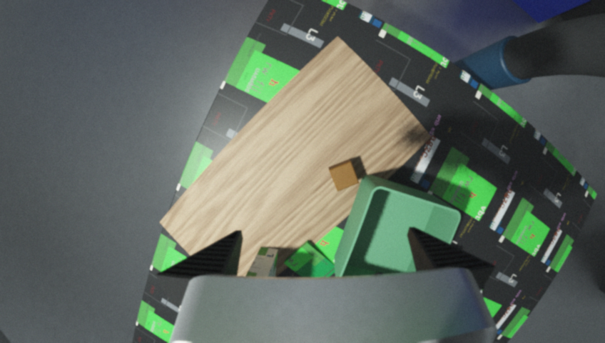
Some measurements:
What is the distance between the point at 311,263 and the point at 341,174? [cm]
16.6 cm.
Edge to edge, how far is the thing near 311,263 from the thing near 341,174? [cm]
10.2 cm.
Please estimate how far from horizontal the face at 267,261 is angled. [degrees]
90°.
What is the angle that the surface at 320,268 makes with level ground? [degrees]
10°.
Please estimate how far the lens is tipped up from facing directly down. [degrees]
9°.
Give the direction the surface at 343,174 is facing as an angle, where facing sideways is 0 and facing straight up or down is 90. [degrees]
90°.
